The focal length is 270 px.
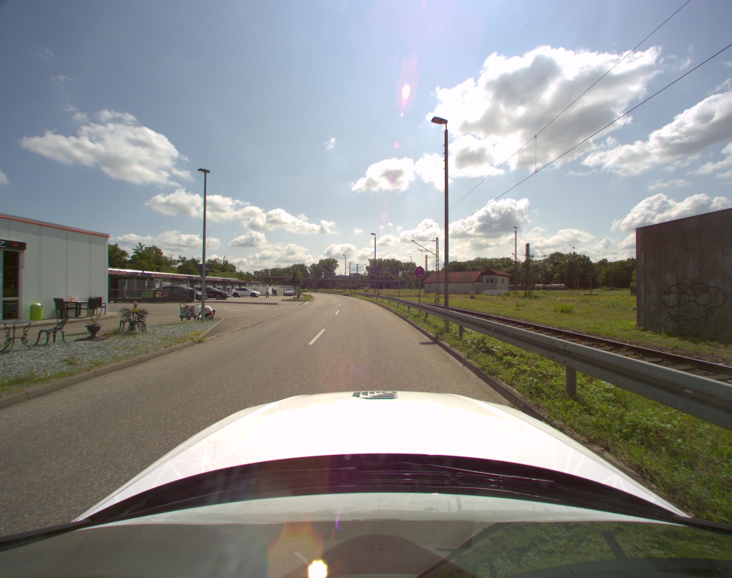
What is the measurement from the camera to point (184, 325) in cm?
1165

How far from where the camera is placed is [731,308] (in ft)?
27.2

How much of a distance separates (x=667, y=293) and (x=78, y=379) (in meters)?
16.8

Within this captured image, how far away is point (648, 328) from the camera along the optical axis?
34.6ft

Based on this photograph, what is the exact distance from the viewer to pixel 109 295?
15.5 m

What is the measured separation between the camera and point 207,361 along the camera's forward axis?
244 inches

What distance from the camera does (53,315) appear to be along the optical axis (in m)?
12.9

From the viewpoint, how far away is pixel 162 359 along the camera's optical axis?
258 inches

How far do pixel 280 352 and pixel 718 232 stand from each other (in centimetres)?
1365

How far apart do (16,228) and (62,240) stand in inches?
64.2

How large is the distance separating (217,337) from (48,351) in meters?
3.77

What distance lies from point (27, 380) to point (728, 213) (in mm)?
17473

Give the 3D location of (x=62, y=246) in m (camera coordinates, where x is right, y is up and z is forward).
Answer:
(-14.92, 1.93, 13.25)

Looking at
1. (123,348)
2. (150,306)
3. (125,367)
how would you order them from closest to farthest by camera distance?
(125,367) → (123,348) → (150,306)

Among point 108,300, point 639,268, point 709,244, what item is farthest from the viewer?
point 108,300

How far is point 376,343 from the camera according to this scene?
7653 mm

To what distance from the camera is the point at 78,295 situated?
1393cm

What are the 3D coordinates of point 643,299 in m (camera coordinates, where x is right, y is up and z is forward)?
(10.69, -0.47, 10.74)

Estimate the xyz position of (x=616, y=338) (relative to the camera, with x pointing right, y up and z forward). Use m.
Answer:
(7.95, -1.65, 8.89)

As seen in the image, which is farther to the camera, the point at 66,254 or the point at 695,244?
the point at 66,254

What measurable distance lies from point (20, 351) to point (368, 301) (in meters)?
27.2

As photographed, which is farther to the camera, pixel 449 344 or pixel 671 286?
pixel 671 286

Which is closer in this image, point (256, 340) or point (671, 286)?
point (256, 340)
